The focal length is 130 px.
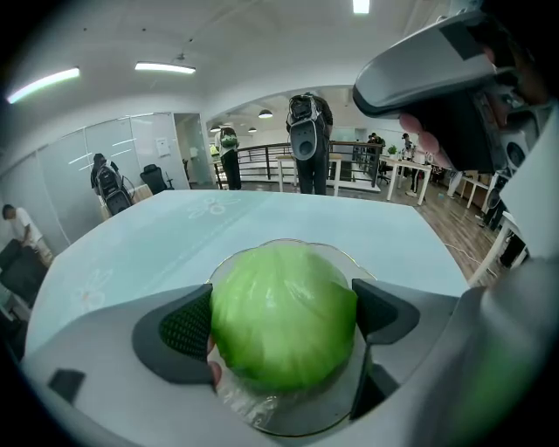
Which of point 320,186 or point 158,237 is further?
point 320,186

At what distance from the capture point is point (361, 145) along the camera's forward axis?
2.160 meters

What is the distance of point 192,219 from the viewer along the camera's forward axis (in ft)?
0.941

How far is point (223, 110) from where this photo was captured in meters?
2.545

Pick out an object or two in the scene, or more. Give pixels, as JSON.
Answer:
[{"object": "cabbage", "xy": [283, 301]}]

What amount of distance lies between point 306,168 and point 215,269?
63.66 inches

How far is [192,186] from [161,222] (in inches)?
166.37

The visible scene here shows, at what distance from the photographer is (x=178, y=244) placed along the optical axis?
20.7 cm

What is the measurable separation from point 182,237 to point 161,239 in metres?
0.058

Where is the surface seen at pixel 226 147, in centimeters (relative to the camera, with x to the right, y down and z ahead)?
(-98.1, -136.5, 212.6)

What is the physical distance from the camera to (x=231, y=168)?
239.1cm

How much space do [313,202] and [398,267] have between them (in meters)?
0.232

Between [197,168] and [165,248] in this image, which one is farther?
[197,168]

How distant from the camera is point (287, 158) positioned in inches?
72.37

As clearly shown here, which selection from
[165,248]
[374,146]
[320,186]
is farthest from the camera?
[374,146]

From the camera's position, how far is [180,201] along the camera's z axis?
43.1 cm

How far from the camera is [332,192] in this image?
2.371 metres

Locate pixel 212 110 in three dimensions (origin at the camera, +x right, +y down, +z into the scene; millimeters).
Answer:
(-1762, -2904, 2603)
